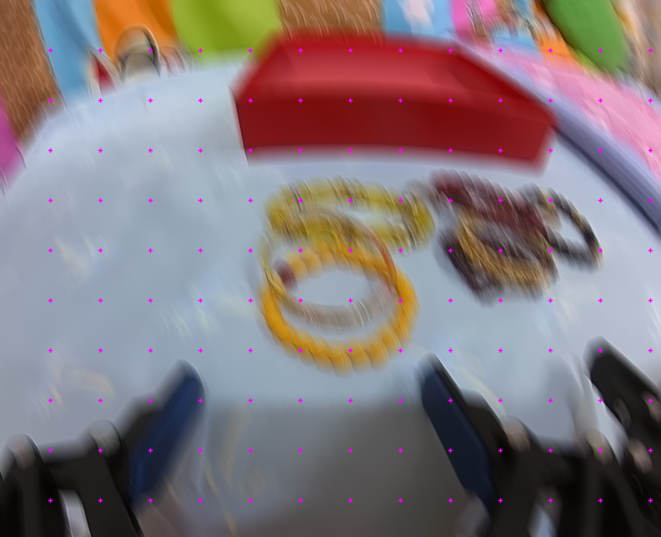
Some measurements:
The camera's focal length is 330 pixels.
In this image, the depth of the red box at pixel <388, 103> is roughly 19.1 cm.
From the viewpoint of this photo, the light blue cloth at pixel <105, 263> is 15.7 cm away.
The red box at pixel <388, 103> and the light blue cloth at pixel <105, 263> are 19.9 cm apart.
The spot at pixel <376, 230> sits 16.2 cm from the camera.
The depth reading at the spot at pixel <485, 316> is 13.8 cm.
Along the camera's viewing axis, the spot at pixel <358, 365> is 12.3 cm out.
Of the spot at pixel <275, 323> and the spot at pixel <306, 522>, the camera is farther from the spot at pixel <275, 323>.
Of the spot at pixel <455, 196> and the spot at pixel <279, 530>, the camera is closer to the spot at pixel <279, 530>.
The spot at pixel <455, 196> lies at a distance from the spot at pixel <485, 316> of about 7.1 cm.
